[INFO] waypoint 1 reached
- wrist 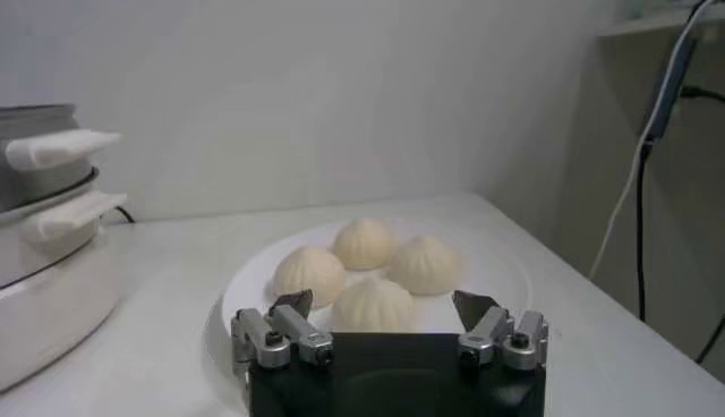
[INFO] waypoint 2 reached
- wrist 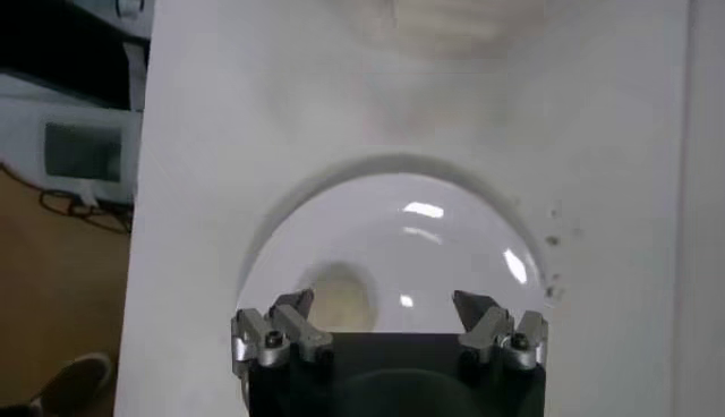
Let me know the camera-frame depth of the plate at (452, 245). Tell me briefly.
Estimated at 38.8 centimeters.

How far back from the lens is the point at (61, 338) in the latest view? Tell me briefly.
105.7 centimeters, roughly.

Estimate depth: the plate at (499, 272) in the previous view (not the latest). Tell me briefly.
I'd estimate 40.9 centimeters.

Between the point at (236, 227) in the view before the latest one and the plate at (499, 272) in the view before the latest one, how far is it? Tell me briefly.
43.0 centimeters or so.

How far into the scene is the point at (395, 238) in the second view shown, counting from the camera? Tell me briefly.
Roughly 38.4 centimeters.

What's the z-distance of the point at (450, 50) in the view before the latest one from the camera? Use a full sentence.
The camera is 63.3 centimeters from the point at (450, 50) in the view before the latest one.

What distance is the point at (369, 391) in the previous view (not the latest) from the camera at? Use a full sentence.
The camera is 12.6 centimeters from the point at (369, 391) in the previous view (not the latest).

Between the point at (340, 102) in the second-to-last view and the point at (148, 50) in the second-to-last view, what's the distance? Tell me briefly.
Best guess: 31.0 centimeters.

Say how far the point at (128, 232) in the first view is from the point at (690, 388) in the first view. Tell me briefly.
Around 74.6 centimeters, point to point.

